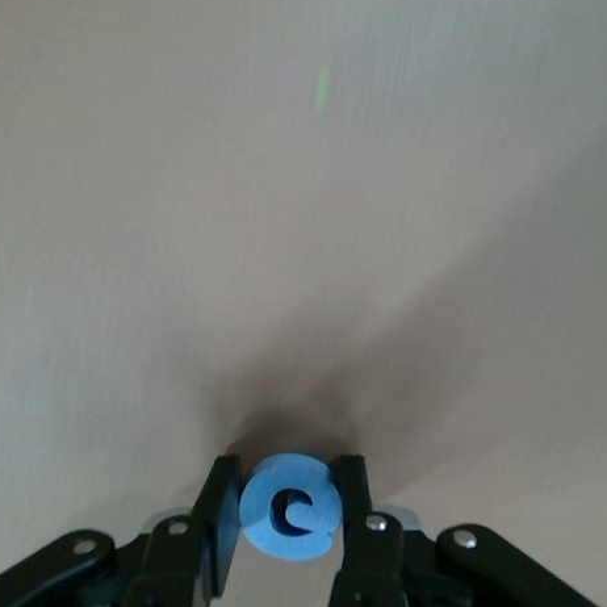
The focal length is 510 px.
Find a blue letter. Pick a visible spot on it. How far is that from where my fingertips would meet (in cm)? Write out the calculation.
Where the fingertips would meet: at (288, 482), depth ≈ 16.4 cm
Blue letter: at (289, 507), depth ≈ 14.4 cm
Ahead = object depth − fingertip depth = 14.4 − 16.4 = -2.0 cm
Right of the fingertips ≈ 0.2 cm
Down from the fingertips ≈ 0.0 cm
Total distance = √(ahead² + right² + down²) = √((-2.0)² + 0.2² + 0.0²) = 2.0 cm
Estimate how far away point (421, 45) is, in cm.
14.4
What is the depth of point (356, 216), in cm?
15.1
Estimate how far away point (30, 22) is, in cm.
14.4
